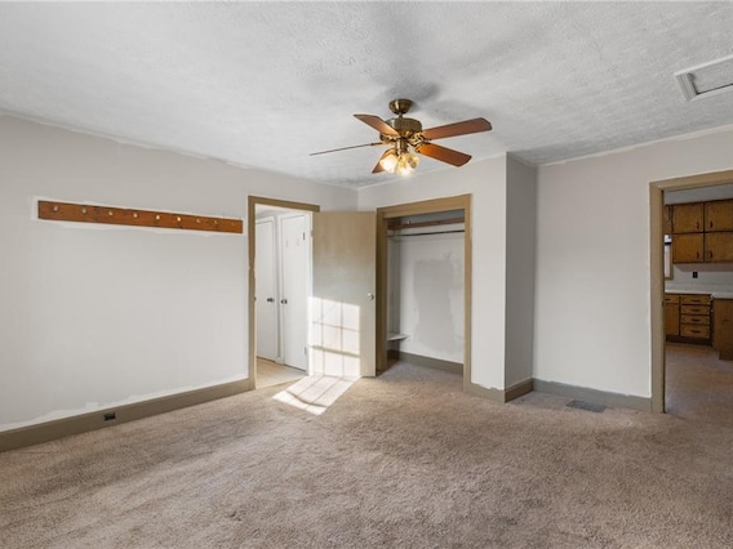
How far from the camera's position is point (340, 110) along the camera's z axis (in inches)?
113

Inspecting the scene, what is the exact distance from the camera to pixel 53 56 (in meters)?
2.17

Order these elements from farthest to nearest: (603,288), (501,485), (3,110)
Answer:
(603,288) → (3,110) → (501,485)

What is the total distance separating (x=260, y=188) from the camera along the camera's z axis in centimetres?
446

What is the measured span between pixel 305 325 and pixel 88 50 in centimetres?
371

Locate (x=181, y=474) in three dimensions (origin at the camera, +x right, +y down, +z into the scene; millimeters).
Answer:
(-1181, 1281, 2578)

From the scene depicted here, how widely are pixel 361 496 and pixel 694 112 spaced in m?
3.53

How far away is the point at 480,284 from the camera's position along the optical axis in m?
4.15

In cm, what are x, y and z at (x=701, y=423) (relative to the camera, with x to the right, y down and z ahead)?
(279, 124, 335)

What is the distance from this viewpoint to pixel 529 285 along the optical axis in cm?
431

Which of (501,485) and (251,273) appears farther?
(251,273)

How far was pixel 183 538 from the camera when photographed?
196cm

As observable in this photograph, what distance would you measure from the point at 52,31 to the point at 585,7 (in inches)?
97.8

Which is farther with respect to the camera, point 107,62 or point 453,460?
point 453,460

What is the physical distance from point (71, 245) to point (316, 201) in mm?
2624

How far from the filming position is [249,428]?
3329 millimetres

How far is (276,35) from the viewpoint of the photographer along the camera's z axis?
77.7 inches

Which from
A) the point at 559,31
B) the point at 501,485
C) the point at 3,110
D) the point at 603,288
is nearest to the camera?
the point at 559,31

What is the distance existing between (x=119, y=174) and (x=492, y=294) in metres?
3.59

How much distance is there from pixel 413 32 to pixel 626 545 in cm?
264

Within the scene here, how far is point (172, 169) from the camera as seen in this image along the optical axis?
3778mm

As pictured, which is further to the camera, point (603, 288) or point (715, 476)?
point (603, 288)

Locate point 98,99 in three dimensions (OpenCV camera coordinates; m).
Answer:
(-1.81, -1.18, 2.73)
